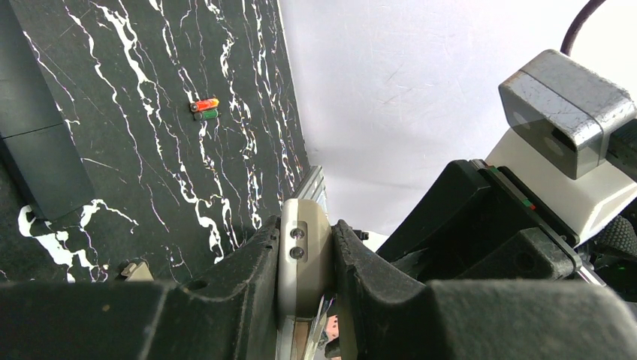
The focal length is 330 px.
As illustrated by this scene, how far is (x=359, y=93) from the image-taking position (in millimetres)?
708

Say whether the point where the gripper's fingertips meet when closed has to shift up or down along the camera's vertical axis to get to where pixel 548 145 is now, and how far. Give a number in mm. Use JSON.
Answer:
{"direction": "up", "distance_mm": 33}

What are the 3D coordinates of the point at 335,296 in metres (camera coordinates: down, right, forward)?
(0.041, 0.008, 0.118)

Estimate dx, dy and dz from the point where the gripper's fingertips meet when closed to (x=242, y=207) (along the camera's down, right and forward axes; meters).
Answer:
(0.016, -0.097, 0.308)

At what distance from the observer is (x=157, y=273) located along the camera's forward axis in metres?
0.302

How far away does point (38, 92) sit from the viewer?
20.2 centimetres

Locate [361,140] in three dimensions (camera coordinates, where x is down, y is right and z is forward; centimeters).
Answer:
(-9.9, 11.4, 75.6)

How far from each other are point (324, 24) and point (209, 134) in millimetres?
411

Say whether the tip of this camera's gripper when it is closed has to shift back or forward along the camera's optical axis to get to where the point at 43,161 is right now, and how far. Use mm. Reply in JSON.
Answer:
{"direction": "forward", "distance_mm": 52}

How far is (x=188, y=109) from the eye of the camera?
35.4cm

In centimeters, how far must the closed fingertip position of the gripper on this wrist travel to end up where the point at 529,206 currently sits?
10.5

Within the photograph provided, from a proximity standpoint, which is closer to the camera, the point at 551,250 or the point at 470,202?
the point at 551,250

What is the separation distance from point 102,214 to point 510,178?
280mm

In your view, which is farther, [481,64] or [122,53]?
[481,64]

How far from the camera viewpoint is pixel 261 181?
0.517 metres

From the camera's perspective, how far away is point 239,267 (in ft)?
0.285

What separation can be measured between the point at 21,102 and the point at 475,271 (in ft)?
0.887

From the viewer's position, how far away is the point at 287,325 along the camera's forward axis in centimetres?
11.1

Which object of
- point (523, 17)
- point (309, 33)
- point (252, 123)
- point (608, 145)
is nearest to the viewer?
point (608, 145)

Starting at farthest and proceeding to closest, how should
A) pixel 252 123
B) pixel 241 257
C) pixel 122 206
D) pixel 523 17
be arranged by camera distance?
pixel 523 17
pixel 252 123
pixel 122 206
pixel 241 257

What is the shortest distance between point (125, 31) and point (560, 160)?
0.324m

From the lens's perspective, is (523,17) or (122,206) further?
(523,17)

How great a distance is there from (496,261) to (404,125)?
600 mm

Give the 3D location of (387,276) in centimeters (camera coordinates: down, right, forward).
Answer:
(2.3, 1.9, 8.0)

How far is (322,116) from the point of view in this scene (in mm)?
757

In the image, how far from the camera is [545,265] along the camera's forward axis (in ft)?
0.427

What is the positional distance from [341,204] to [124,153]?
0.634m
